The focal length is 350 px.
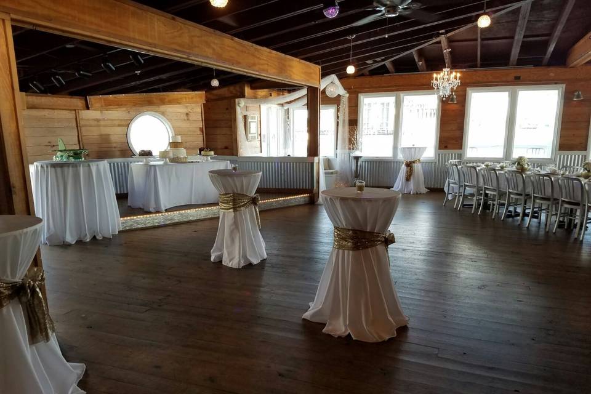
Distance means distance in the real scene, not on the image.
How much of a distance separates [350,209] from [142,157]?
635 cm

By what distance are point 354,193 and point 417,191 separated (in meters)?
6.92

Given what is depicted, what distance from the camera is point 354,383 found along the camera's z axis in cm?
197

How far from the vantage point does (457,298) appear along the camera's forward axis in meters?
3.04

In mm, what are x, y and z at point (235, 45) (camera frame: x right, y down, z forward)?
(-848, -2136, 4961)

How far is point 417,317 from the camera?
8.87 ft

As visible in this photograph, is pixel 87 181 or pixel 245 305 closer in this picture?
pixel 245 305

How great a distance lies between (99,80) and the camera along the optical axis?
6551mm

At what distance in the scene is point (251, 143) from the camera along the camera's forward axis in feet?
28.8

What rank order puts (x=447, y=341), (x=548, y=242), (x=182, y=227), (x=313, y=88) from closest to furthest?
(x=447, y=341) → (x=548, y=242) → (x=182, y=227) → (x=313, y=88)

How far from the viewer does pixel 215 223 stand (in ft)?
19.0

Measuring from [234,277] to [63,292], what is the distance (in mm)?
1542

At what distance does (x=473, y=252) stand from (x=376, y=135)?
20.3 ft

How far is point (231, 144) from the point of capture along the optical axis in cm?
856

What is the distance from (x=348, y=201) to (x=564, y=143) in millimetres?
9074

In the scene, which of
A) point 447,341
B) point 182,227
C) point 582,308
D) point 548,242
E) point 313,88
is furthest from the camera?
point 313,88

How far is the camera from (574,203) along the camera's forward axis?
16.6 ft

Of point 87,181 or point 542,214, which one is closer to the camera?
point 87,181

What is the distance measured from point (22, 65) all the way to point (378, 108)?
7.97 m

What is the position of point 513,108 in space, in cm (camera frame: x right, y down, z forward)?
(554, -224, 891)

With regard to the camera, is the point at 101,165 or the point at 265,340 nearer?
the point at 265,340

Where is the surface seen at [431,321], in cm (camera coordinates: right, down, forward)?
(103, 94, 265)

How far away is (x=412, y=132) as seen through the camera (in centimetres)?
969
